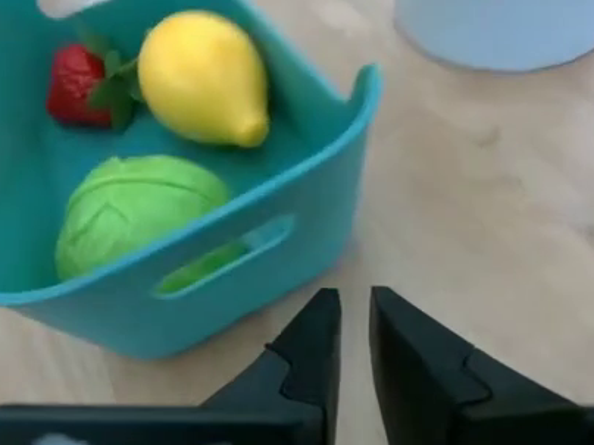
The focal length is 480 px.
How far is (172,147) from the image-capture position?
19.0 centimetres

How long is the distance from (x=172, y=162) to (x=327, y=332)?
7.7 centimetres

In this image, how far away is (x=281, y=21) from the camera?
0.236 m

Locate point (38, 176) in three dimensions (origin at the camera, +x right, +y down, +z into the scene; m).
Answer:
(-0.095, -0.017, 0.176)

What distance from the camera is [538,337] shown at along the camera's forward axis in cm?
12.9

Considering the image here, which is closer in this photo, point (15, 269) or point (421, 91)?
point (15, 269)

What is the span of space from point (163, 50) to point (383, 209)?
9.2cm

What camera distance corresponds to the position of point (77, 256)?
4.89 inches

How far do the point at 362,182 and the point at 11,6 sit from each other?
149 millimetres

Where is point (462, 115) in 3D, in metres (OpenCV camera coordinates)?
(0.063, -0.041, 0.181)

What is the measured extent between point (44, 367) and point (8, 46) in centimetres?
12.3

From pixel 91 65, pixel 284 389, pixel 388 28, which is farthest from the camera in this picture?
pixel 388 28

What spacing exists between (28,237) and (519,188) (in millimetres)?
157

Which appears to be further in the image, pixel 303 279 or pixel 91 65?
pixel 91 65

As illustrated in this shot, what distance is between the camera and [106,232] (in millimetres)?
122

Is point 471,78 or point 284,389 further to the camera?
point 471,78

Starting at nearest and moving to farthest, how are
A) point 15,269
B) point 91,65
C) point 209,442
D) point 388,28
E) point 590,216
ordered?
point 209,442 < point 15,269 < point 590,216 < point 91,65 < point 388,28

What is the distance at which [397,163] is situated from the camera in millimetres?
172

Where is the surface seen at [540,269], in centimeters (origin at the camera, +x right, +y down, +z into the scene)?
(7.3, 1.4, 14.0)

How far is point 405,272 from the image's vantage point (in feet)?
0.479

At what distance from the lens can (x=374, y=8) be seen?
0.757 ft

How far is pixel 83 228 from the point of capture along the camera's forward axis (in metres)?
0.125

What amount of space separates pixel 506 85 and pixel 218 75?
0.372ft
